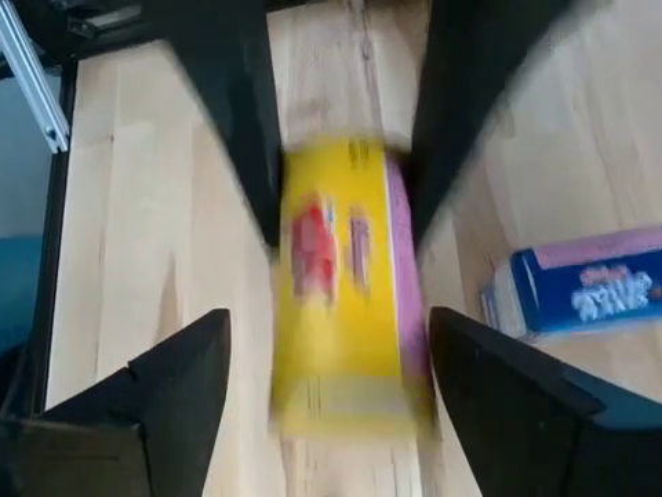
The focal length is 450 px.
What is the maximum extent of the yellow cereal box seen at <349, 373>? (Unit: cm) 6.9
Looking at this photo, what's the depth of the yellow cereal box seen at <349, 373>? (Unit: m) 0.089
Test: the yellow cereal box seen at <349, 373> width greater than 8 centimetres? No.
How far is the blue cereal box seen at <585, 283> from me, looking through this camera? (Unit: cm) 19.6
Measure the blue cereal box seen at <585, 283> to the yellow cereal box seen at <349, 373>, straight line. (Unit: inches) 6.3
